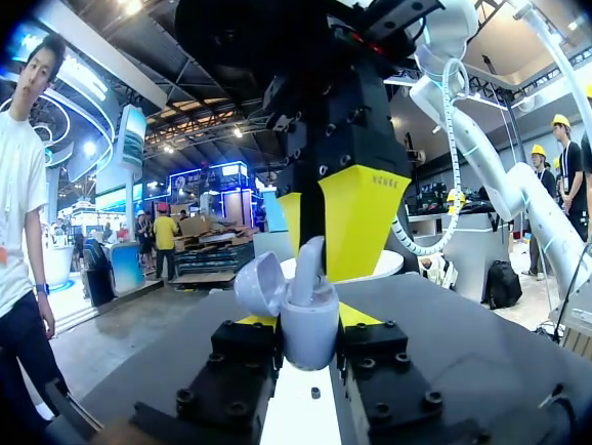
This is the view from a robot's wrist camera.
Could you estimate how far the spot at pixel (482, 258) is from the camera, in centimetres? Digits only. 132.6
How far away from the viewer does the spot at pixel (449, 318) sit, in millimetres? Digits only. 299
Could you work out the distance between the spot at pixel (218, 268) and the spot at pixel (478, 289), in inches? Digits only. 125.8
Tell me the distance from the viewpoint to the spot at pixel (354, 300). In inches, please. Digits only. 19.2
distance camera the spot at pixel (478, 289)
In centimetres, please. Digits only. 134.5
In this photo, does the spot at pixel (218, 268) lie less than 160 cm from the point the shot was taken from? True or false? false
